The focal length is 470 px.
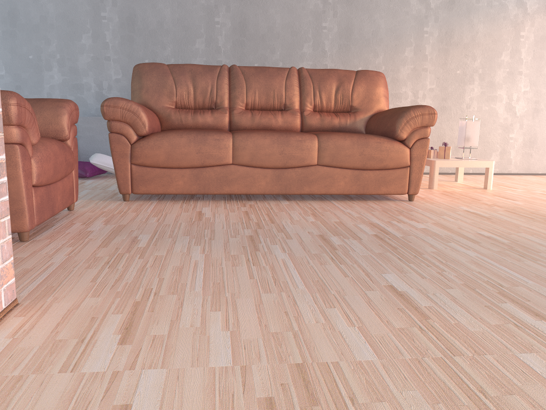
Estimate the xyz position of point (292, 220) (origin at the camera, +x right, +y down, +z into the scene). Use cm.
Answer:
(11, 8, 257)

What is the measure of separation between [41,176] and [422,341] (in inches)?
67.9

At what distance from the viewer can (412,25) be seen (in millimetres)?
4767

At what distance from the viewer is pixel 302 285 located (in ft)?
5.06

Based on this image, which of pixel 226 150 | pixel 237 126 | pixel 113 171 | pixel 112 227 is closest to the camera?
pixel 112 227

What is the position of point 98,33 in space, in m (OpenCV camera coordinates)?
(-1.63, -1.61, 4.43)

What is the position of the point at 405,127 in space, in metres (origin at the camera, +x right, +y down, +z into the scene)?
(0.88, -0.52, 3.14)

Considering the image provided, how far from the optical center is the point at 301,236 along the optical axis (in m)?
2.20

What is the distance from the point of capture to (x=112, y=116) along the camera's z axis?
2.91 meters

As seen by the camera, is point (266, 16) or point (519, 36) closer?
point (266, 16)

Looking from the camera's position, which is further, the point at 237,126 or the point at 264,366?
the point at 237,126

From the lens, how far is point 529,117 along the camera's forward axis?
509 centimetres

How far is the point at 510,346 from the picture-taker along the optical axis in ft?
3.76

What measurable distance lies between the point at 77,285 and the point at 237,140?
172 cm

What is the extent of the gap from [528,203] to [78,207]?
2963mm

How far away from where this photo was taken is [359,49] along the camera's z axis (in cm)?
475

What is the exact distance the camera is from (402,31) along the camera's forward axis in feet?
15.6

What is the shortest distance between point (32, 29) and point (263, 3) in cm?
216

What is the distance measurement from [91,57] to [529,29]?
442cm

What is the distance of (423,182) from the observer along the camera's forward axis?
171 inches

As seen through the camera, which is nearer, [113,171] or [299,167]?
[299,167]

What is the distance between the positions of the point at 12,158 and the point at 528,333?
189 cm

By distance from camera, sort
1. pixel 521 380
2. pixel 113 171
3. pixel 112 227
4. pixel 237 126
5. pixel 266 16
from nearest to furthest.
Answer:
pixel 521 380, pixel 112 227, pixel 237 126, pixel 113 171, pixel 266 16
